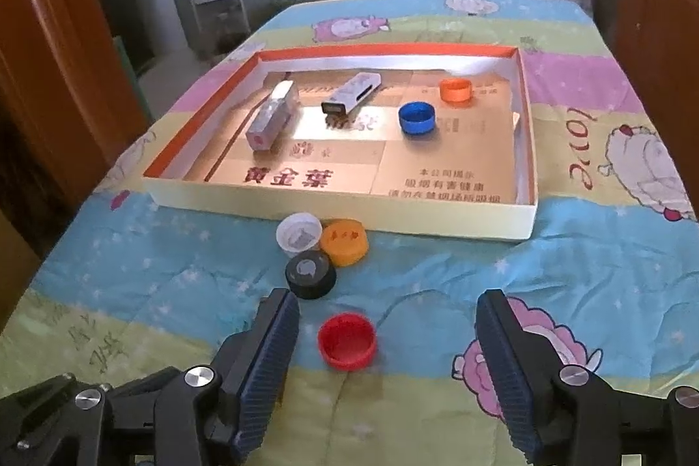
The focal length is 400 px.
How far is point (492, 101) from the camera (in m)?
0.350
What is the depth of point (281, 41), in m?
0.553
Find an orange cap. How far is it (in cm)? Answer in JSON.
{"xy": [345, 242], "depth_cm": 24.6}
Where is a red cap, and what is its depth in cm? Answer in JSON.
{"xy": [345, 336], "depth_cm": 20.4}
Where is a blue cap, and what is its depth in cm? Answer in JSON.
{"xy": [414, 115], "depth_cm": 33.3}
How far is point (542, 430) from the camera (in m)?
0.065
